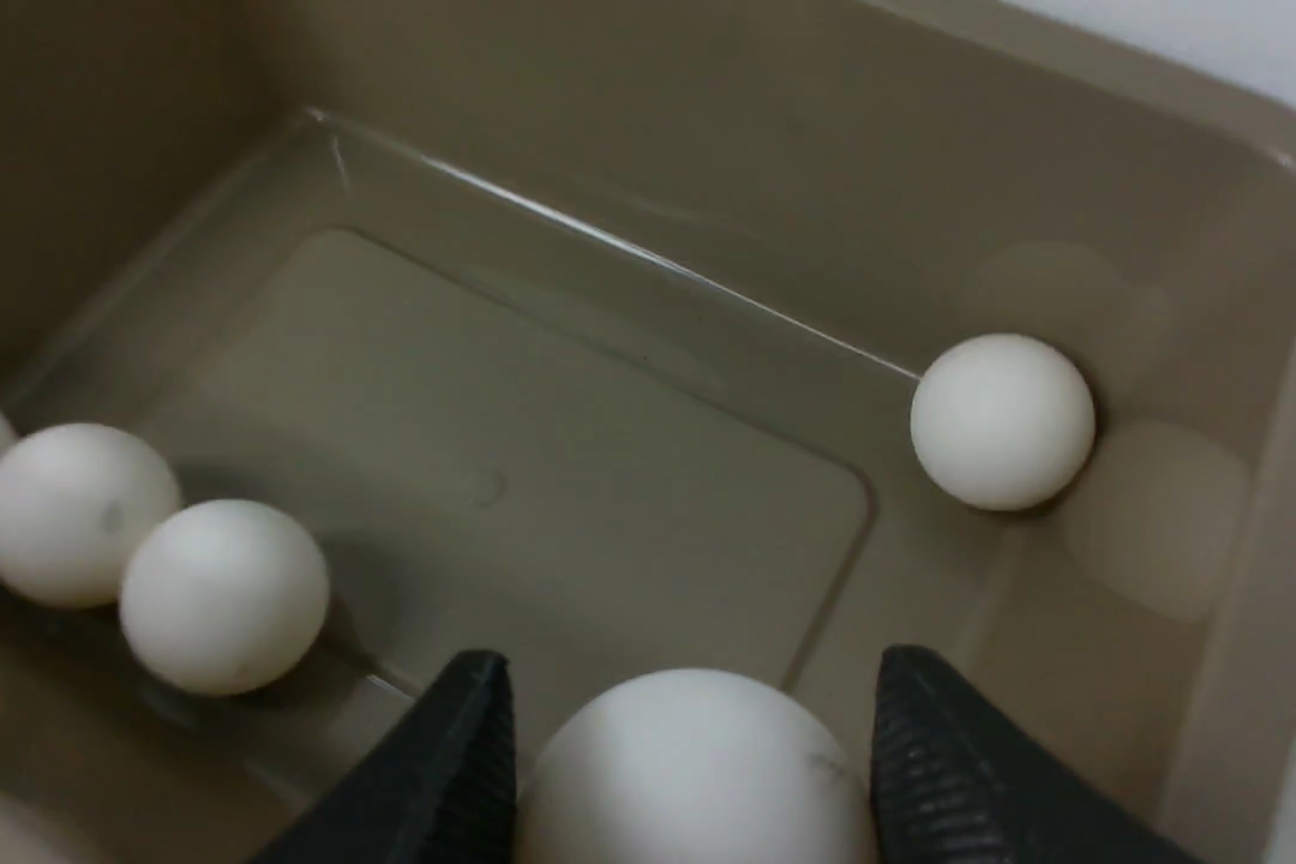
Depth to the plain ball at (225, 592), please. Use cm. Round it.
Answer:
22cm or so.
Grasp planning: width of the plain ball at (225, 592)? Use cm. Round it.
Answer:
About 4cm.
